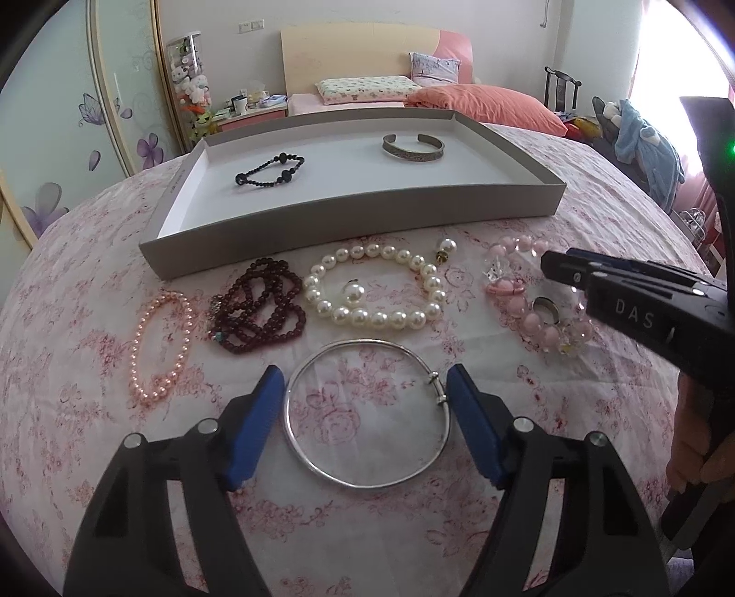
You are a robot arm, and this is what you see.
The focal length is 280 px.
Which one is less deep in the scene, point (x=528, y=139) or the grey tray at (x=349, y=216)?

the grey tray at (x=349, y=216)

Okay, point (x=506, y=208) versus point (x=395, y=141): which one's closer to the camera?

point (x=506, y=208)

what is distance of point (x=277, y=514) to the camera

about 8.5 cm

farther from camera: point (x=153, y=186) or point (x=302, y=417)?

point (x=153, y=186)

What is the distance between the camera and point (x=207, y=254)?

about 15.3 cm

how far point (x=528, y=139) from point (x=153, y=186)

about 55.7 cm

